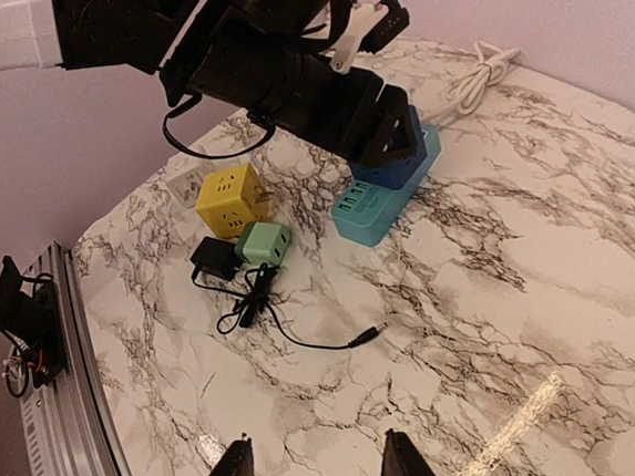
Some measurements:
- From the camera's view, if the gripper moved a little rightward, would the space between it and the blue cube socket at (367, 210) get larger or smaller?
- Smaller.
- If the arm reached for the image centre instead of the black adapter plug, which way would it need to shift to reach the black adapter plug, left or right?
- Left.
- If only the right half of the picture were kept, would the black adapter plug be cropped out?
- Yes.
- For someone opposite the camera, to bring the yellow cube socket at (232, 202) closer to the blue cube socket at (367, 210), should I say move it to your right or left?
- Left.
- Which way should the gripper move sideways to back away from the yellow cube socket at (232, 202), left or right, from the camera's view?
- Right.
